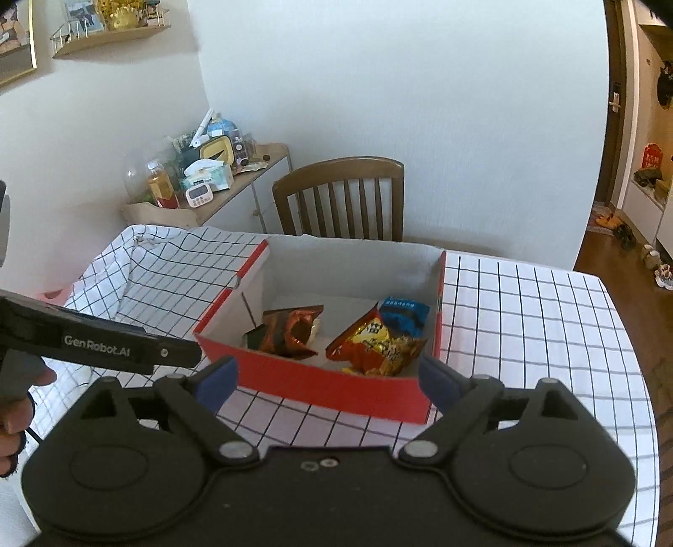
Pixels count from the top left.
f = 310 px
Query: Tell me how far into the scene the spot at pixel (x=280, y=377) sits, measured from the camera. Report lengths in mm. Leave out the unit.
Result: 338
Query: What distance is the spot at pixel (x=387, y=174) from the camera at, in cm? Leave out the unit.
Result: 100.0
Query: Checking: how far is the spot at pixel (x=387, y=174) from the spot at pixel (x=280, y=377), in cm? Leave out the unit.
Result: 85.6
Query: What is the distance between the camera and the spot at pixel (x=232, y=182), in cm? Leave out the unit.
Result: 97.6
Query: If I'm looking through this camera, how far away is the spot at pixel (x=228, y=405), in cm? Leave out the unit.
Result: 38.7
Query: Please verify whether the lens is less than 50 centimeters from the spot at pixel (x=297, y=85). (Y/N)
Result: N
